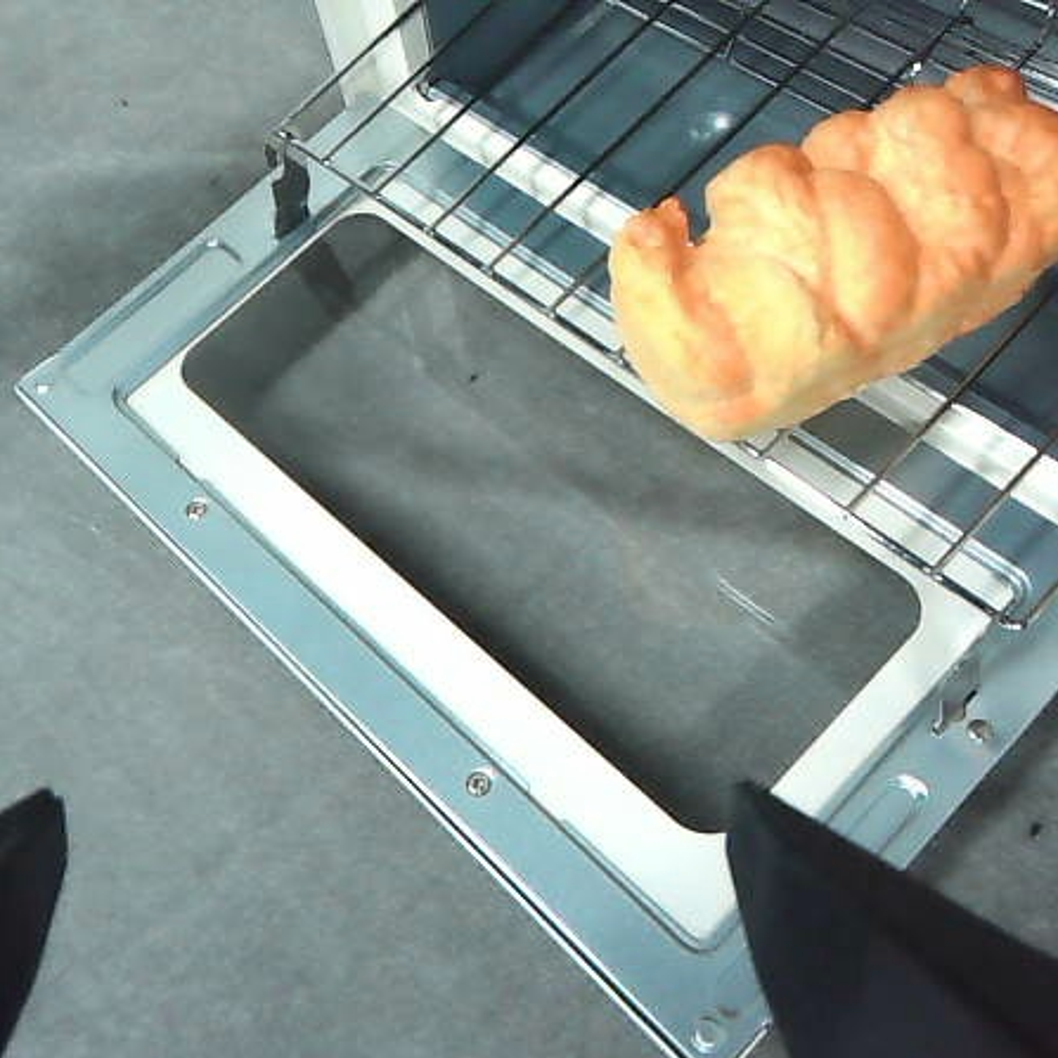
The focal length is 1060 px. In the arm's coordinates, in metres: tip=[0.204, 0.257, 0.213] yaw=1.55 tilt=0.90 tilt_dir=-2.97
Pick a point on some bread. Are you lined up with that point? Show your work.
Bread: pixel (867, 242)
Going straight down, the gripper lands at: (557, 1015)
Gap right in the image ≈ 0.084 m
Gap up in the image ≈ 0.131 m
Image right, in the arm's axes = (cos(yaw), sin(yaw)) = (cos(1.55), sin(1.55)) = (0.021, 1.000)
Image up, in the arm's axes = (-sin(yaw), cos(yaw)) = (-1.000, 0.021)
Move = gap right · image right + gap up · image up = 0.084 · (0.021, 1.000) + 0.131 · (-1.000, 0.021) = (-0.129, 0.087) m
Goal = tip + move = (0.204, 0.257) + (-0.129, 0.087) = (0.075, 0.344) m
Distance to move = √((-0.129)² + 0.087²) = 0.156 m
Lined up (within 0.02 m)? 0.156 ≥ 0.02, so no
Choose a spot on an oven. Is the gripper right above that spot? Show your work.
Oven: pixel (590, 616)
Going straight down, the gripper lands at: (557, 1015)
Gap right in the image ≈ 0.019 m
Gap up in the image ≈ 0.113 m
Image right, in the arm's axes = (cos(yaw), sin(yaw)) = (cos(1.55), sin(1.55)) = (0.021, 1.000)
Image up, in the arm's axes = (-sin(yaw), cos(yaw)) = (-1.000, 0.021)
Move = gap right · image right + gap up · image up = 0.019 · (0.021, 1.000) + 0.113 · (-1.000, 0.021) = (-0.113, 0.021) m
Goal = tip + move = (0.204, 0.257) + (-0.113, 0.021) = (0.091, 0.278) m
Distance to move = √((-0.113)² + 0.021²) = 0.115 m
Lined up (within 0.02 m)? 0.115 ≥ 0.02, so no
